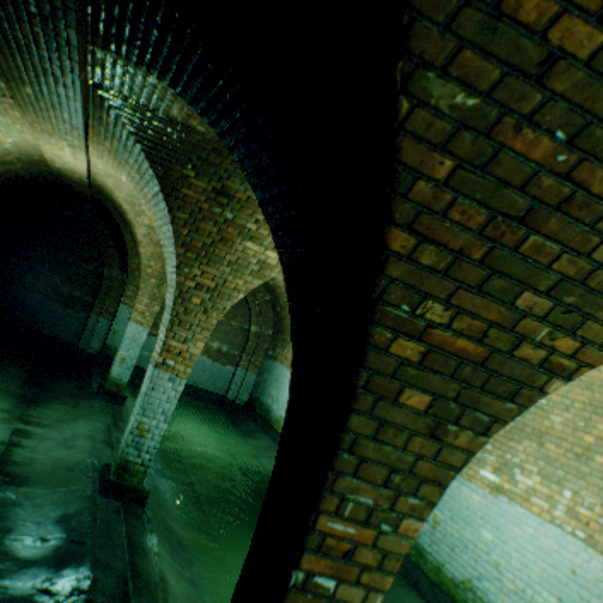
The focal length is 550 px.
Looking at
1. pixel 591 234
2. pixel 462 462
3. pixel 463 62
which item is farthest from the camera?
pixel 462 462

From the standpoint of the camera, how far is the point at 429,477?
2496 mm

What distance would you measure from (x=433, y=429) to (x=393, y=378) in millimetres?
329

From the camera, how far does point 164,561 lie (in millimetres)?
5984

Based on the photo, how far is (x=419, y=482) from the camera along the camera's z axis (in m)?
2.48

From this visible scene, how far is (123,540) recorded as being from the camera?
5.94 meters

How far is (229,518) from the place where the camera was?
929 cm

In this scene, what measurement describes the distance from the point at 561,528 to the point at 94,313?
13.1 meters

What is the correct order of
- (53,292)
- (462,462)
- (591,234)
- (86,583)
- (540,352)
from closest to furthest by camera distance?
(591,234) < (540,352) < (462,462) < (86,583) < (53,292)

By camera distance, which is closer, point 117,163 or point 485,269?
point 485,269

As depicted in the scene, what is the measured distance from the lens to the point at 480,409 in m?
2.45

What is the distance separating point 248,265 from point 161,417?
7.70 ft

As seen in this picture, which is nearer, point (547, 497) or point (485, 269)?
point (485, 269)

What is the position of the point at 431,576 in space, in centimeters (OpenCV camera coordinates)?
(189, 414, 852)

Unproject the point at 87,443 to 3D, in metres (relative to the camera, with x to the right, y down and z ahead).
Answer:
(-3.55, 2.36, 8.57)

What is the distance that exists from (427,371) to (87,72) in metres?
3.97

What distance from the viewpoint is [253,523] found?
9544mm

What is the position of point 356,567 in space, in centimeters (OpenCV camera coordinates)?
(23, 118, 246)

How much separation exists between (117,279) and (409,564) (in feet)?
36.7

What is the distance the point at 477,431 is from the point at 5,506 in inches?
236

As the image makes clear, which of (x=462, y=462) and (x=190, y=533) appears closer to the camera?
(x=462, y=462)

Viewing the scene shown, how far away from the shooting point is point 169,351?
7019 millimetres

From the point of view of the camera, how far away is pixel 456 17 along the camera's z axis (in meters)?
1.52
